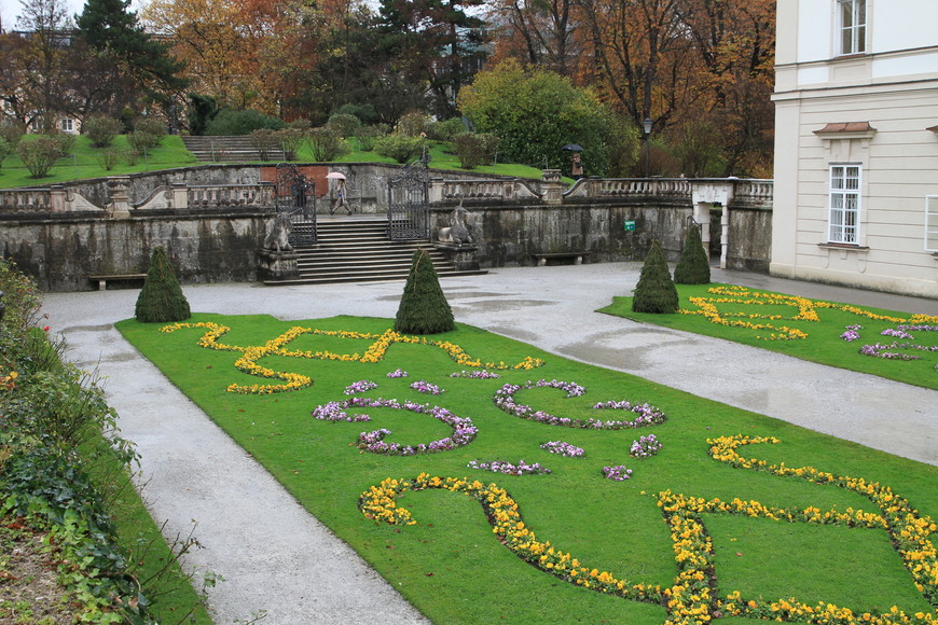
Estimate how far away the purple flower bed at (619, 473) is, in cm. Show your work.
Opposite edges: (602, 472), (632, 472)
Real span ≈ 35.4 cm
Apparent span = 632 - 602 = 30 px
Focal length ≈ 950 px
Depth = focal length × real span / apparent span = 950 × 35.4 / 30 = 1121.0 cm
